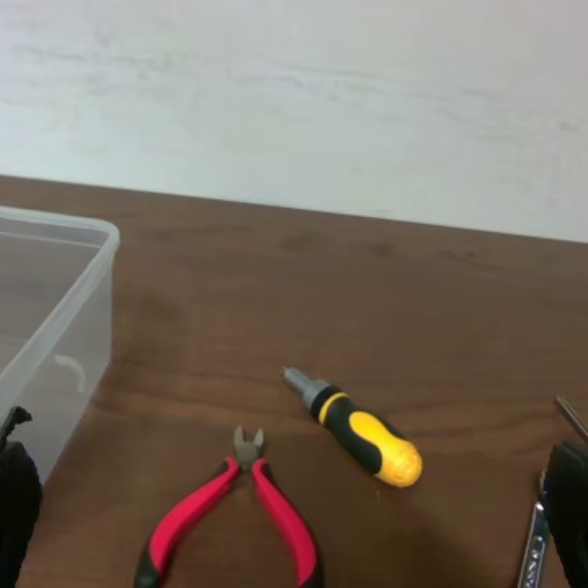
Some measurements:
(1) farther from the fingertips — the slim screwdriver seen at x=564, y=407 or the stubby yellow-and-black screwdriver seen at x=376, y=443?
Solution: slim screwdriver
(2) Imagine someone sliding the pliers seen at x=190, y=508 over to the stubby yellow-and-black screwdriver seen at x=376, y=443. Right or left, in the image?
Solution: right
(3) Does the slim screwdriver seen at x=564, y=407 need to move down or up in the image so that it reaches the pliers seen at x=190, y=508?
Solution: down
